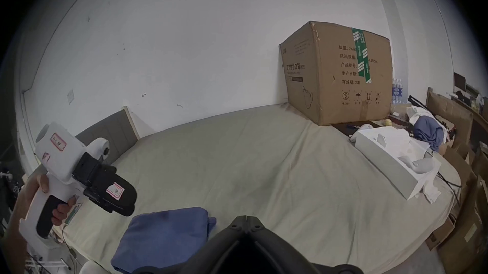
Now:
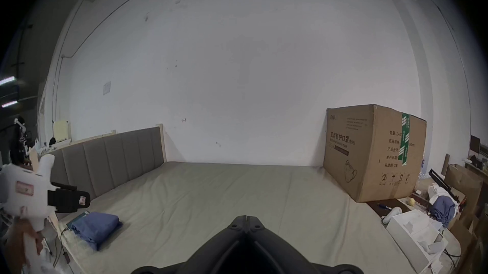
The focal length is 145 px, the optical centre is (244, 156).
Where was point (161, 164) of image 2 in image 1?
[135, 142]
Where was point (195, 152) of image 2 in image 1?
[162, 120]
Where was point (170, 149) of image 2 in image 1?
[140, 126]
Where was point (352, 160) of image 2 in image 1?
[307, 85]
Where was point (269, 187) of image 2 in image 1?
[227, 128]
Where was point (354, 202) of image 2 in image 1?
[317, 126]
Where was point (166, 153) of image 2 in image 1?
[137, 130]
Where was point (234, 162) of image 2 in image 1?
[199, 118]
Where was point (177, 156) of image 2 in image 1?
[147, 130]
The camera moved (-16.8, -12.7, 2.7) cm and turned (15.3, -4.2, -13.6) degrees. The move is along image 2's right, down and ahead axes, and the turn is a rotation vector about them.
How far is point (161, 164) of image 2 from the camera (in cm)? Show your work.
Match in image 1: (135, 142)
Lens distortion: too large to triangulate
Depth: about 127.5 cm
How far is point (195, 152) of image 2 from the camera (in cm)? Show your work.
Match in image 1: (162, 120)
Lens distortion: too large to triangulate
Depth: about 130.8 cm
